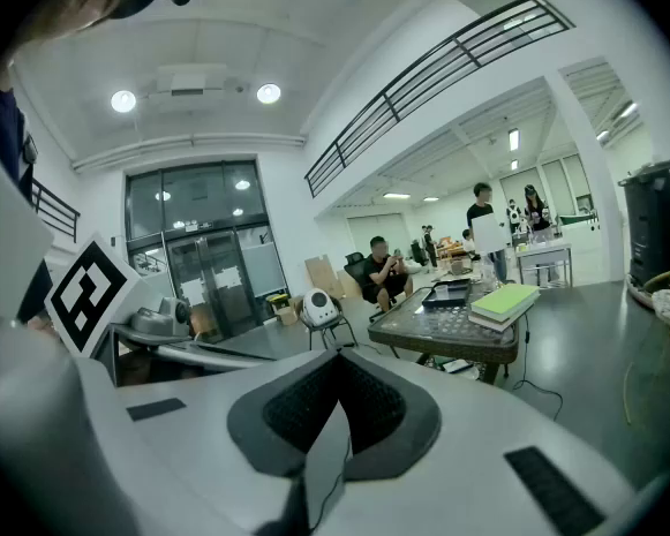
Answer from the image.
Operator: The tray at (446, 295) or the spot at pixel (311, 156): which one is nearer the camera?
Robot: The tray at (446, 295)
Operator: How far is the spot at pixel (364, 206) from me, looking through this camera?
Robot: Approximately 5.65 m
Operator: What's the camera's distance to the spot at pixel (373, 151)?
Robot: Approximately 2.62 m
Operator: Is the spot at pixel (281, 348) in excess of 1 m from the lens? Return a boolean.
Robot: True
Operator: Tell me the distance between the camera and the spot at pixel (265, 329).
Robot: Approximately 3.55 m
Operator: what depth is the spot at pixel (317, 250) at
Robot: Approximately 4.62 m
Operator: Depth to the spot at pixel (212, 164), please.
Robot: Approximately 3.61 m
